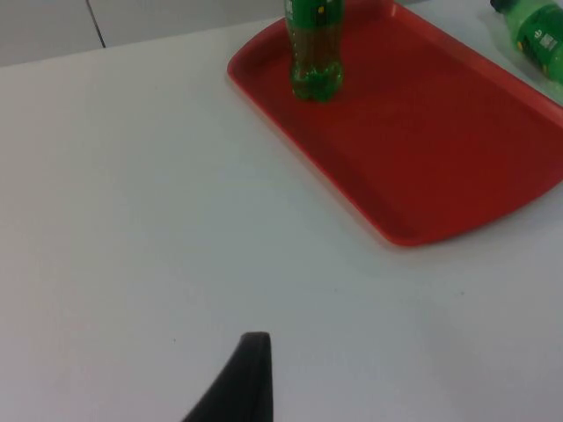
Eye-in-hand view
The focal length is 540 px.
lens-to-upright bottle seen at <314, 53> distance:
22.4 in
camera depth of the spot at <74, 185>:
21.9 in
the spot at <414, 39> vs the spot at <52, 252> nearer:
The spot at <52, 252>
line length the upright bottle seen at <314, 53> to the spot at <414, 39>:
7.2 in
